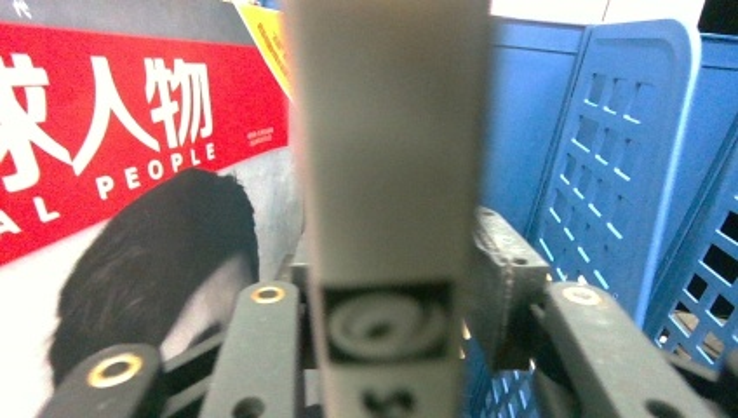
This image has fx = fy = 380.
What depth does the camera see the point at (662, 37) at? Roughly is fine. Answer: Approximately 12 cm
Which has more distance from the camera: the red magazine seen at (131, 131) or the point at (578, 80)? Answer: The point at (578, 80)
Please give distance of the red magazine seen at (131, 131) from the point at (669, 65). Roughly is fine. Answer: Approximately 16 cm
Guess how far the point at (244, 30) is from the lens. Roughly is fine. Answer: Approximately 16 cm
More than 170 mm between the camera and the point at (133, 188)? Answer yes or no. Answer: No
